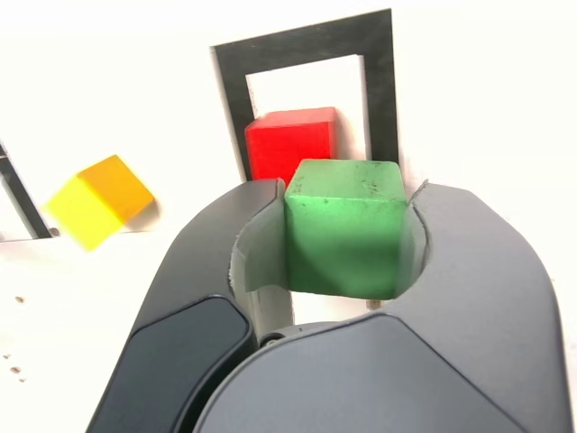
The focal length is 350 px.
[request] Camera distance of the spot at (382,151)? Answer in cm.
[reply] 20.1 centimeters
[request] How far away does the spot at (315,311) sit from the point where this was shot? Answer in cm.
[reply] 26.5 centimeters
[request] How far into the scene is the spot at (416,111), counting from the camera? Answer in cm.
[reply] 18.8 centimeters
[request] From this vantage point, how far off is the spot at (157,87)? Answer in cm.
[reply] 20.8 centimeters
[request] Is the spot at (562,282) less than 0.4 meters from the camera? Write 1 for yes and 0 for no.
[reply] 1
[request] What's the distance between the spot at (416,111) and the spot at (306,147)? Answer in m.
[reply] 0.068 meters
